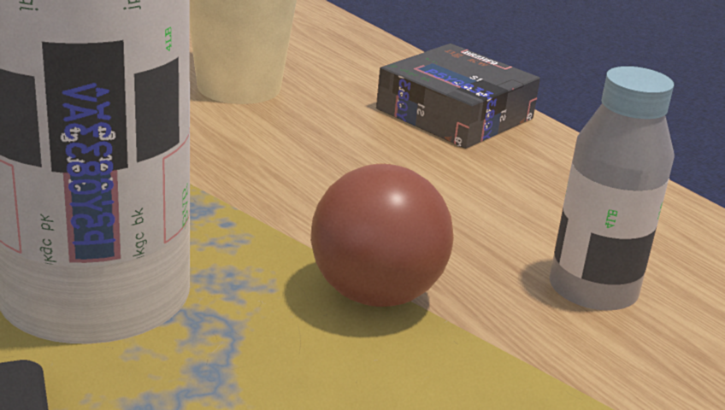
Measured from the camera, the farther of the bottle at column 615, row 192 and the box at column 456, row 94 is the box.
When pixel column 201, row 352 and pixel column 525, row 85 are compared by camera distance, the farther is pixel column 525, row 85.
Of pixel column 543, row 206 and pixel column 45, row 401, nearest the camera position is pixel column 45, row 401.
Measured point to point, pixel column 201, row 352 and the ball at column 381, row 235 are 0.094 metres apart.
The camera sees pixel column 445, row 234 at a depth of 0.473 metres.
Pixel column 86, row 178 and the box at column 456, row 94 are 0.296 metres apart.
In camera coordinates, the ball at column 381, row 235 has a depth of 0.457 metres.
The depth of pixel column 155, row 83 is 0.414 metres.
